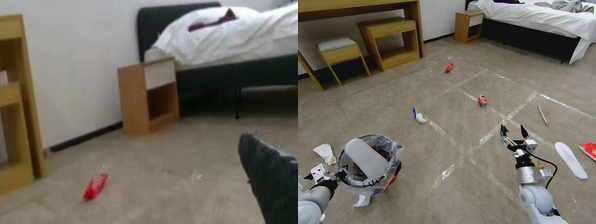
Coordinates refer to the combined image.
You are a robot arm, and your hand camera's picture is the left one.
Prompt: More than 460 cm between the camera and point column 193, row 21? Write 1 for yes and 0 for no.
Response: 0

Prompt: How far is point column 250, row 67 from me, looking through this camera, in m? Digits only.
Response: 2.352

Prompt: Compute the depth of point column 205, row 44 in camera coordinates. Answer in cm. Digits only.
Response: 258.7

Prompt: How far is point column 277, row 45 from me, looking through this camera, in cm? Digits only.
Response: 219.7

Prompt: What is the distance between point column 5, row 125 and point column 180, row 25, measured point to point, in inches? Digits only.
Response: 67.2

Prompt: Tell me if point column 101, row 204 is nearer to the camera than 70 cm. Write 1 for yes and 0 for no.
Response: 0

